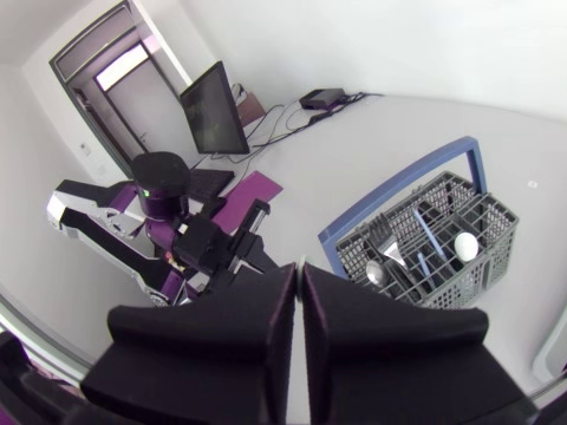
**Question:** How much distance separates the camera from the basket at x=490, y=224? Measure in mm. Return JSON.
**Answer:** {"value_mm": 240}

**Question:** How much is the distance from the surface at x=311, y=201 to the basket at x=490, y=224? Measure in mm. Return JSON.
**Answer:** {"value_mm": 477}

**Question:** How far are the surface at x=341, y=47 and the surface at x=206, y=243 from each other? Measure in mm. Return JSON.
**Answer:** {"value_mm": 1035}

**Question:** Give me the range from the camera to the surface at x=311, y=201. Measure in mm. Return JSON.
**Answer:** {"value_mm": 686}

